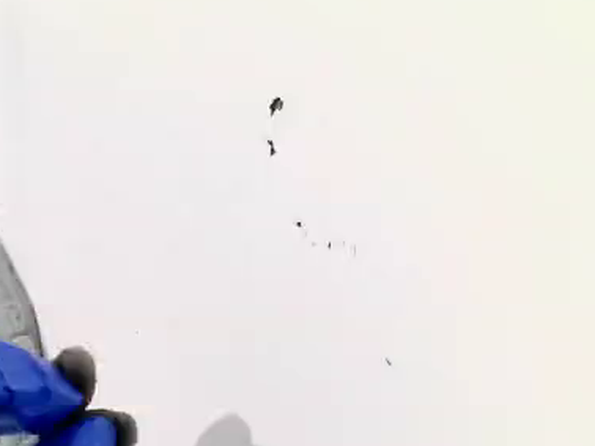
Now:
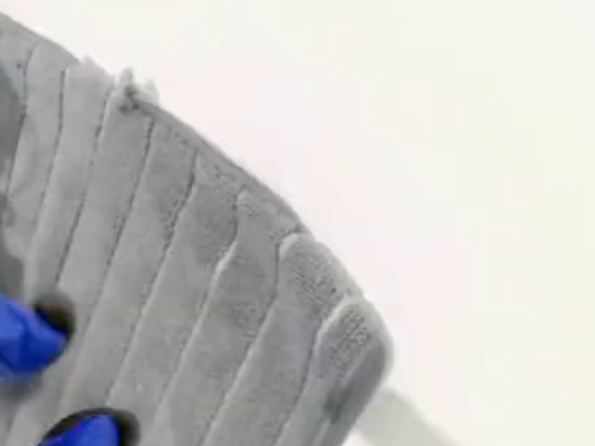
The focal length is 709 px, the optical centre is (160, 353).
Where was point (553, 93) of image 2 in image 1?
[127, 167]
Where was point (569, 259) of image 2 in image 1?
[128, 303]
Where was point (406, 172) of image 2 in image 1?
[69, 249]
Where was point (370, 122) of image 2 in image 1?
[59, 212]
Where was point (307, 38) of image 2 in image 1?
[40, 155]
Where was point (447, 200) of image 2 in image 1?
[83, 267]
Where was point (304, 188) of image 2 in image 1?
[30, 273]
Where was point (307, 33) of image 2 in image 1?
[41, 152]
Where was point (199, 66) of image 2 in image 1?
[0, 189]
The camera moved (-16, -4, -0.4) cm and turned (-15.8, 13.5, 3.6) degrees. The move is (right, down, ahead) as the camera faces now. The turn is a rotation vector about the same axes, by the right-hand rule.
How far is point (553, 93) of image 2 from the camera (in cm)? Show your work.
In image 1: (127, 167)
Lens distortion: small
Corrected for the turn = (127, 167) rotated by (15.8, -13.5, -3.6) degrees = (-83, -71)
Shift in x = -83 - 553 = -636 px
Pixels from centre = -83 - 160 = -243 px
Depth = (focal length × move right - pixels from centre × move ahead) / shift = (709 × (-16) - (-243) × (-0.4)) / (-636) = (-11344 - 97.2) / (-636) = -11441.2 / (-636) = 18.0 cm
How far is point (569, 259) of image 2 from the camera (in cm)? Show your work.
In image 1: (128, 303)
Lens distortion: small
Corrected for the turn = (128, 303) rotated by (15.8, -13.5, -3.6) degrees = (-63, 98)
Shift in x = -63 - 569 = -632 px
Pixels from centre = -63 - 160 = -223 px
Depth = (focal length × move right - pixels from centre × move ahead) / shift = (709 × (-16) - (-223) × (-0.4)) / (-632) = (-11344 - 89.2) / (-632) = -11433.2 / (-632) = 18.1 cm
